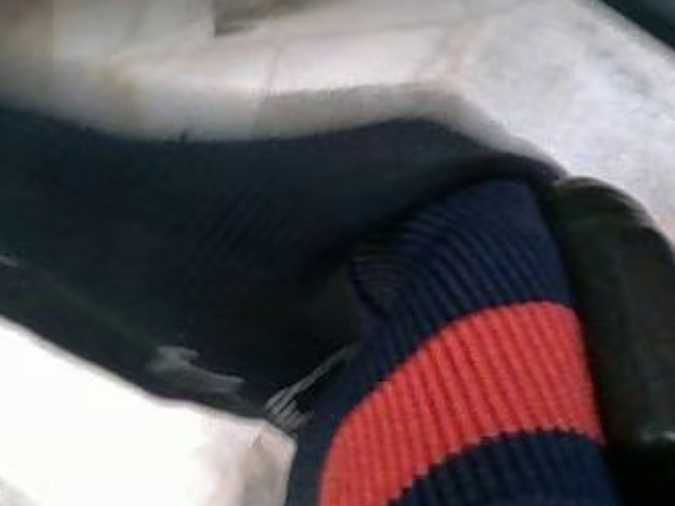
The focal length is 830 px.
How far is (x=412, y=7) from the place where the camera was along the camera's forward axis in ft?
3.08

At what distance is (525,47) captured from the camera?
0.86m

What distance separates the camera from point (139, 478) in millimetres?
817

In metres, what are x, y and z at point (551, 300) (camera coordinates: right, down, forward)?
(0.017, 0.004, 0.064)

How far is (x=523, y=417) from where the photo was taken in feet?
0.20

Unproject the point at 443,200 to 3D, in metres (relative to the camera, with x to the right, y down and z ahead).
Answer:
(0.010, -0.005, 0.079)

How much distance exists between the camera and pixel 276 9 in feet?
3.30

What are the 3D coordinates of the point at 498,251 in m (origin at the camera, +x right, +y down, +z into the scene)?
(0.013, 0.000, 0.068)

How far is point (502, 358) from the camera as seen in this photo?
0.06 metres

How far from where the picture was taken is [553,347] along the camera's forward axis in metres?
0.06

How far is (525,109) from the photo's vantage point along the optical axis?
83.3 centimetres

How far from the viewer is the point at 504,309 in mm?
62
